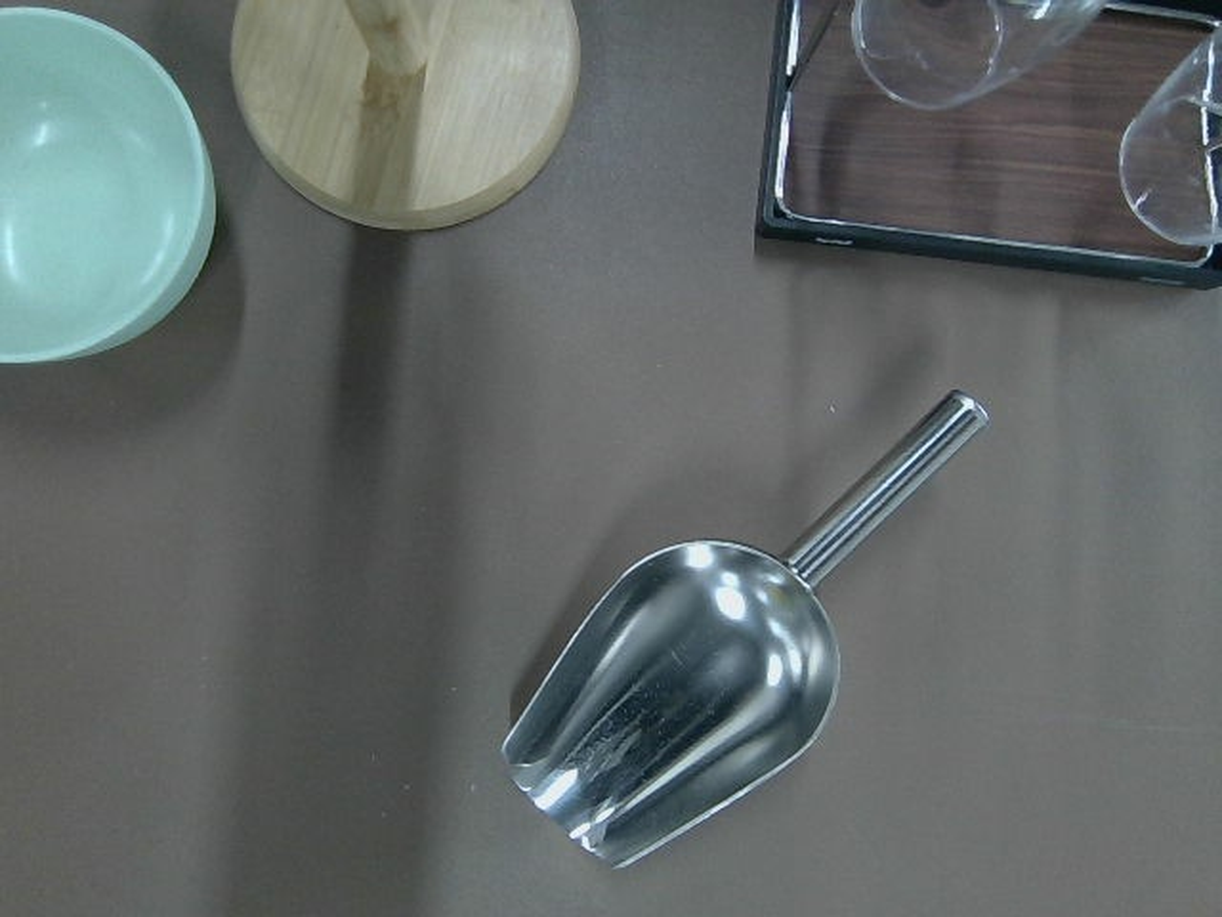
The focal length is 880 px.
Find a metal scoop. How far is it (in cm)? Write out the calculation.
Position in the image: (690, 698)
Endpoints: (712, 541), (828, 714)
Apparent size = sqrt((828 - 712)**2 + (714 - 541)**2) = 208 px
Physical size ~ 8.1 cm
Depth = focal length * physical size / apparent size = 880 * 8.1 / 208 = 34.3 cm
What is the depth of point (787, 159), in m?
0.386
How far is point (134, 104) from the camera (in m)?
0.352
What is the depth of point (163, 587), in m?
0.374
